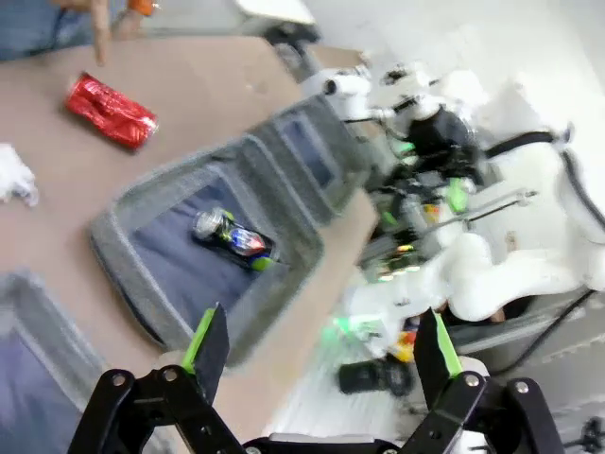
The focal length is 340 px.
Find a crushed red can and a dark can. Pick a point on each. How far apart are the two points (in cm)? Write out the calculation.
Crushed red can: at (129, 123), depth: about 37.6 cm
Dark can: at (217, 231), depth: about 42.7 cm
Offset across the image: about 17.3 cm
Depth offset = 42.7 - 37.6 = 5.1 cm
Straight-line distance = sqrt(offset across the image^2 + depth offset^2) = sqrt(17.3^2 + 5.1^2) = 18.0 cm
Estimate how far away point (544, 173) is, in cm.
276.3
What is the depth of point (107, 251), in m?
0.309
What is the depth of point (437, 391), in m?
0.106
